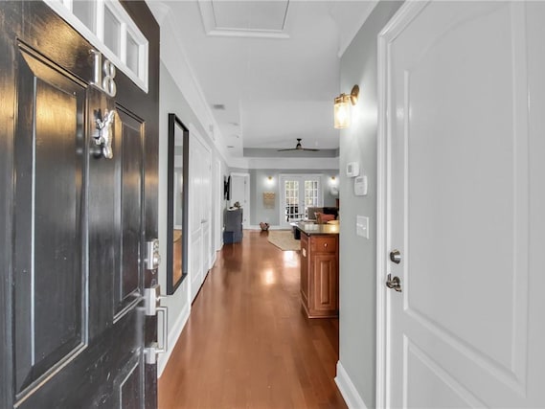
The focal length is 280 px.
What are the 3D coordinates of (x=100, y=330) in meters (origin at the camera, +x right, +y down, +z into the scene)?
(-0.42, 0.31, 0.68)

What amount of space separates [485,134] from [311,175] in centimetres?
972

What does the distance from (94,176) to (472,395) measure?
1.22 metres

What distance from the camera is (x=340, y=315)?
6.61ft

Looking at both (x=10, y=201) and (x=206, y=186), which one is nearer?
(x=10, y=201)

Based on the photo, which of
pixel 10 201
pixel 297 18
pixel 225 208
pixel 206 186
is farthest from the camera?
pixel 225 208

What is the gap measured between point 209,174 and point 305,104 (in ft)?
6.33

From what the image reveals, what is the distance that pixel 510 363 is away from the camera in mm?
744

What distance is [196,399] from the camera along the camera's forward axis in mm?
1772

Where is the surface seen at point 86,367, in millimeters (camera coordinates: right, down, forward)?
(-428, 375, 639)

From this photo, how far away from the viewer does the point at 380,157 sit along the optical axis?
1336mm

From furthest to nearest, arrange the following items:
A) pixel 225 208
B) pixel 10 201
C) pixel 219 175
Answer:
1. pixel 225 208
2. pixel 219 175
3. pixel 10 201

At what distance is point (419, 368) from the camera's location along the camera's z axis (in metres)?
1.10

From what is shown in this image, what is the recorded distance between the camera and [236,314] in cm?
304

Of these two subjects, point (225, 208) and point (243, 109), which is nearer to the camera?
point (243, 109)

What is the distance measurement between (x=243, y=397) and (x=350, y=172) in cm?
157

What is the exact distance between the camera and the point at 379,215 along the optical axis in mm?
1349

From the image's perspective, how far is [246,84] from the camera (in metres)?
3.30

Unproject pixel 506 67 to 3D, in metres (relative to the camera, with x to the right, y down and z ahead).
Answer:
(0.61, -0.36, 0.75)

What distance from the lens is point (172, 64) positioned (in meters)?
2.22

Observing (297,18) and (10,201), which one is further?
(297,18)

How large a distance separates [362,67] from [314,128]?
15.8 ft

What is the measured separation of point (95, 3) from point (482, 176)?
114 centimetres
